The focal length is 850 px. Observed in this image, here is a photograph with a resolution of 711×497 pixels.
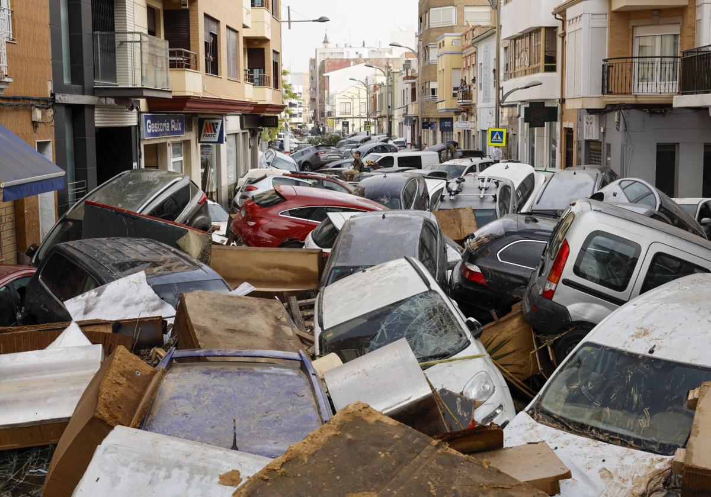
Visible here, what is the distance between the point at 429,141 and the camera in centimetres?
7344

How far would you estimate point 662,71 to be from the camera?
2662cm

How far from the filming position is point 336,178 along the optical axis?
23.4 metres

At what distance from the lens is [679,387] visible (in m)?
5.11

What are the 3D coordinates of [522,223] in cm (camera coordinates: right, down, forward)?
(224, -34, 1147)

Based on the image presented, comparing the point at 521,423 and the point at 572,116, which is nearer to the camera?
the point at 521,423

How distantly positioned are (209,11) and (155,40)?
659 cm

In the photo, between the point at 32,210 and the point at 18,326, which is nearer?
the point at 18,326

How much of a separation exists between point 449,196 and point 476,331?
379 inches

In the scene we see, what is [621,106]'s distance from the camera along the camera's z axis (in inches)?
1057

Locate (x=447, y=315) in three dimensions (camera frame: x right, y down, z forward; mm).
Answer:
(776, 567, 7180)

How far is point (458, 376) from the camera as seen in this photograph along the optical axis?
6.45 meters

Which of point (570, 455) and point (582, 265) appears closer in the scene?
point (570, 455)

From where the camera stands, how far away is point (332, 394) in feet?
16.6

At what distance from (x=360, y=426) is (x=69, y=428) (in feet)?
5.53

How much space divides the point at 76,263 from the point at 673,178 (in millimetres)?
22323

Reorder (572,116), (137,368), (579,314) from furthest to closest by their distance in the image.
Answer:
(572,116) → (579,314) → (137,368)

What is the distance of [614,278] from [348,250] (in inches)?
127

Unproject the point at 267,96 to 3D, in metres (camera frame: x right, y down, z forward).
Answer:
(-3.64, -6.32, 35.28)

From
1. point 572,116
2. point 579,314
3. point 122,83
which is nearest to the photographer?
point 579,314

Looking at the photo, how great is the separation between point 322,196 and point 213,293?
24.5 ft

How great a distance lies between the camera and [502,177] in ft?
64.0

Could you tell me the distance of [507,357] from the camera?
803 cm
